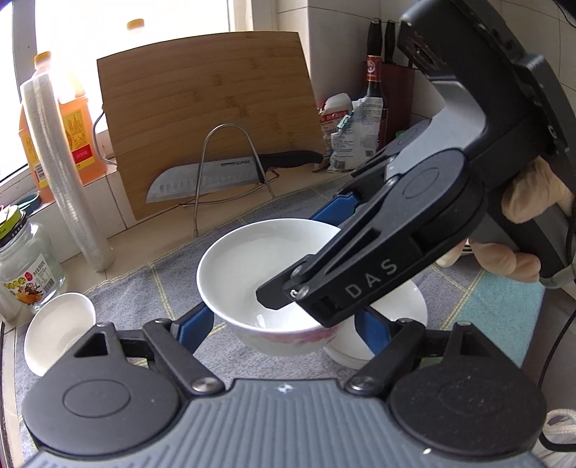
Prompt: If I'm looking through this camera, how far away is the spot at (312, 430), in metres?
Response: The camera is 0.043 m from the spot at (312, 430).

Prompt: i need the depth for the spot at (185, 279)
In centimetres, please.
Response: That's 32.1 cm.

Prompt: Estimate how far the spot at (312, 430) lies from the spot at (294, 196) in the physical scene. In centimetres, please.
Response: My estimate is 43.0 cm.

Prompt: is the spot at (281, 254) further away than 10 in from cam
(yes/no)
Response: no

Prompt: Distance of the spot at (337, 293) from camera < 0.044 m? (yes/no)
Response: no

